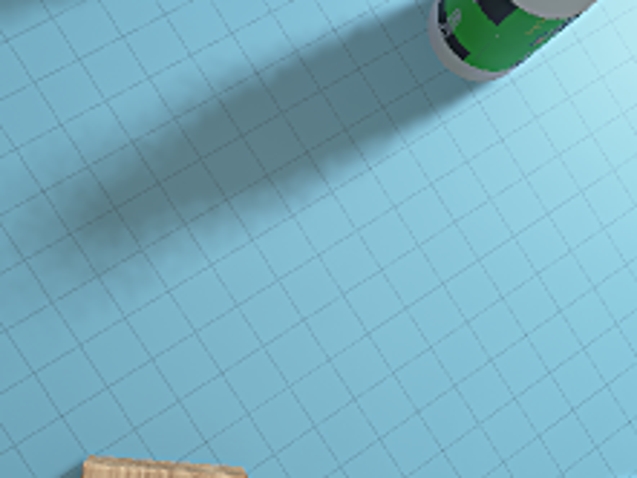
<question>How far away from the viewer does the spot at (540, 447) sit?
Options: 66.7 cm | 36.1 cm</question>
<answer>36.1 cm</answer>
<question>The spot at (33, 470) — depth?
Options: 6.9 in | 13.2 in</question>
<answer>13.2 in</answer>
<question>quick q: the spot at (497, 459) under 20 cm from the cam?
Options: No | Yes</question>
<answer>No</answer>
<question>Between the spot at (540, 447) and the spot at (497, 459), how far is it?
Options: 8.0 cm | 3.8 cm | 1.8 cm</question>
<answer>1.8 cm</answer>
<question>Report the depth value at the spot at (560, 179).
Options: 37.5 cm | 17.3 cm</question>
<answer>37.5 cm</answer>
